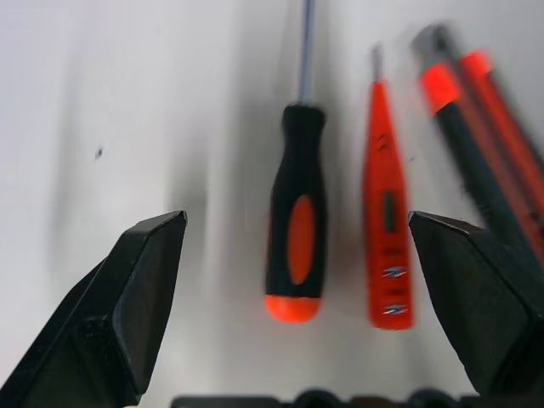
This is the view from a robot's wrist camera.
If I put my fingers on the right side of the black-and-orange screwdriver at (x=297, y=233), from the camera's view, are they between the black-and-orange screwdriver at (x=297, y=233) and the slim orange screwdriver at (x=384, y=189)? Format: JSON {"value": "yes"}
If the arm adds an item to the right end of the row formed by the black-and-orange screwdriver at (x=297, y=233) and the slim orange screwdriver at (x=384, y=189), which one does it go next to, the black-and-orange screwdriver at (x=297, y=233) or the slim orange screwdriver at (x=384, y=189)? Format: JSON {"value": "the slim orange screwdriver"}
